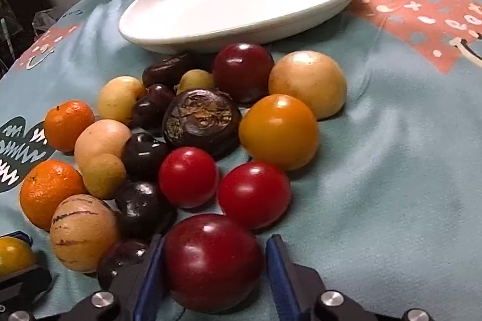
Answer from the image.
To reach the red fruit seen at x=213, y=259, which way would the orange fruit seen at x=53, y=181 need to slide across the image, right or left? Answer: Right.
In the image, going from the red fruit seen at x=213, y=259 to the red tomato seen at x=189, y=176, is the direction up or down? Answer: Up.
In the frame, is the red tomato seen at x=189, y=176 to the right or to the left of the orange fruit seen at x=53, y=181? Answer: Right.
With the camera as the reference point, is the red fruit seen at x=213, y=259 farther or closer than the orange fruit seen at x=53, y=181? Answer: Closer.
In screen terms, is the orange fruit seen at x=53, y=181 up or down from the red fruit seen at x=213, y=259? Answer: Up.
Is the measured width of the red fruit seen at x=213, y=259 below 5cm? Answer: Yes.
